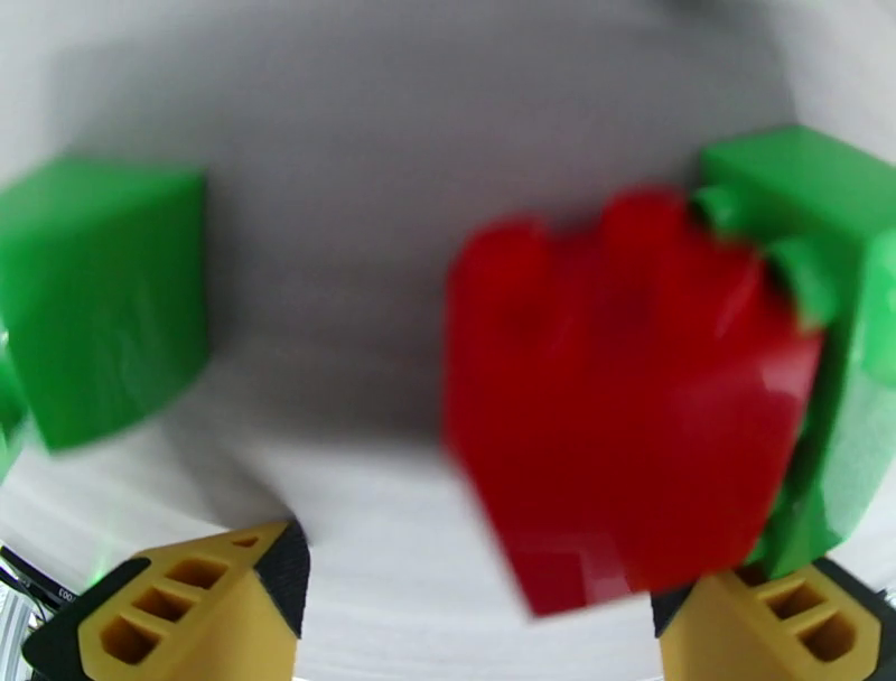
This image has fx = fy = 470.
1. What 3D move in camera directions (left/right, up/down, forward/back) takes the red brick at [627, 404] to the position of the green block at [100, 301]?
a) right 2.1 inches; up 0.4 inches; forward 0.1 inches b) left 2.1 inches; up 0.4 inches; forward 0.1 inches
b
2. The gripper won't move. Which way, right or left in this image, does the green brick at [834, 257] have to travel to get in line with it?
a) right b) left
b
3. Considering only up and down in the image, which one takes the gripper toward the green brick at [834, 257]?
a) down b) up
b
